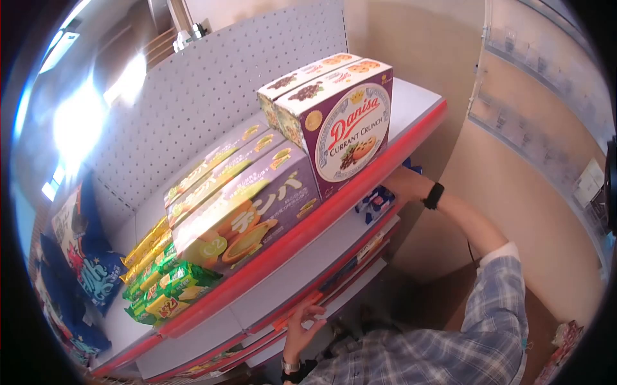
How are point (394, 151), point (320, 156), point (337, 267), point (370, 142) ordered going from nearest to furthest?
1. point (320, 156)
2. point (370, 142)
3. point (394, 151)
4. point (337, 267)

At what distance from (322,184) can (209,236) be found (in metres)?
0.128

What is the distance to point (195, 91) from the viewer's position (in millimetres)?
289

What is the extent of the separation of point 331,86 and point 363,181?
0.479ft

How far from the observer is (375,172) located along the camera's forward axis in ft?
0.896

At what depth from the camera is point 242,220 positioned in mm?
162

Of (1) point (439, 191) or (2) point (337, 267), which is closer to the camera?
(1) point (439, 191)

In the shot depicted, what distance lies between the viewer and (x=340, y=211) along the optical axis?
10.33 inches

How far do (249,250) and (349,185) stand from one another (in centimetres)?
14.5

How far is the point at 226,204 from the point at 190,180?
6.7 cm

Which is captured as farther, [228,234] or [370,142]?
[370,142]

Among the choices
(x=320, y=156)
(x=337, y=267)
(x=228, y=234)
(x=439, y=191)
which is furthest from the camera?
(x=337, y=267)

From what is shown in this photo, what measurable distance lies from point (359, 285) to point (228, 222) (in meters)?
1.454

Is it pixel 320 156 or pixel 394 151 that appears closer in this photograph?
pixel 320 156

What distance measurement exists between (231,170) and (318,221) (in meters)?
0.125

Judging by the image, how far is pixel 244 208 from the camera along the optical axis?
6.11 inches

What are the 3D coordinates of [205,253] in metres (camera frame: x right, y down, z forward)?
(-0.101, 0.060, 0.148)

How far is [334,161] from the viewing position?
20.5 centimetres

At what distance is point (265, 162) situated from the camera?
0.550 feet

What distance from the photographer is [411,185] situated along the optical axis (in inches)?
16.76

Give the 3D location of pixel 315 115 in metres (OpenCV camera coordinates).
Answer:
(-0.003, -0.056, 0.148)

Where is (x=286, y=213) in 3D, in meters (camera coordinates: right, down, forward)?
(-0.034, 0.028, 0.203)

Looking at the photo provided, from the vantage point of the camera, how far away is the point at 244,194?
15.0 centimetres
